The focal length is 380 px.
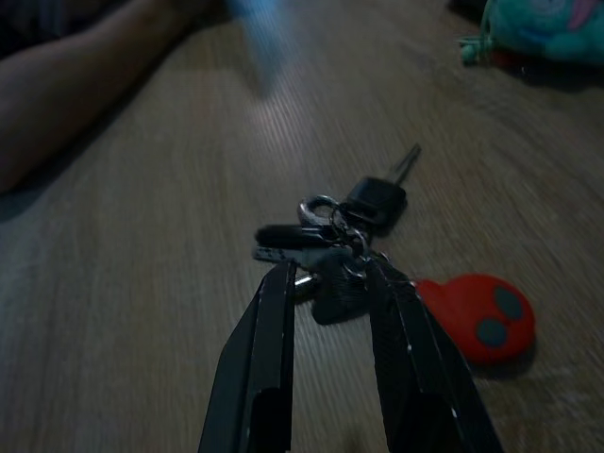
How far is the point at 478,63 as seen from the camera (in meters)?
0.29

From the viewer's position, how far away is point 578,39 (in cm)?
24.1

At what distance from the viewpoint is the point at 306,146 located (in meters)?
0.26

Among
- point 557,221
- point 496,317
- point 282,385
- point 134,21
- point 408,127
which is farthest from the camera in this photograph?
point 134,21

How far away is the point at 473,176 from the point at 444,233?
46mm

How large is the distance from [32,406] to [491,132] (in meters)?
0.29

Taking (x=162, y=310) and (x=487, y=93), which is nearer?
(x=162, y=310)

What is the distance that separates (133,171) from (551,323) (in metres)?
0.27

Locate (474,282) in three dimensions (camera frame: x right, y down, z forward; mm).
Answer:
(76, 24, 166)

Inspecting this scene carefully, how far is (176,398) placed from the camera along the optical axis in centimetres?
16.8

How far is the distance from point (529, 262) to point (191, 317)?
0.554 feet

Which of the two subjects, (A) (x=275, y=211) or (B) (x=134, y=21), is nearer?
(A) (x=275, y=211)

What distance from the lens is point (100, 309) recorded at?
0.21 meters

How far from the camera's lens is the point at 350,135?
26.1 cm

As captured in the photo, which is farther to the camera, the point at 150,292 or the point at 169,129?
the point at 169,129

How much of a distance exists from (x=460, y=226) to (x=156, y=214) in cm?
18.3

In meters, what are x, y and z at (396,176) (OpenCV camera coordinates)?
(0.058, -0.031, 0.230)

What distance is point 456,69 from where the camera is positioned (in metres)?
0.29

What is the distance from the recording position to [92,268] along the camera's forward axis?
0.741 feet

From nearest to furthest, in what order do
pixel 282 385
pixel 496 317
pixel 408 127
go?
pixel 282 385 < pixel 496 317 < pixel 408 127

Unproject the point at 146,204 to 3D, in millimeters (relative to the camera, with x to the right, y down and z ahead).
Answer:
(-102, -16, 254)

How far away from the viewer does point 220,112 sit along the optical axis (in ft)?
1.00

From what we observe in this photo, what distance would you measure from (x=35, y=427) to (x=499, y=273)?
0.743 ft
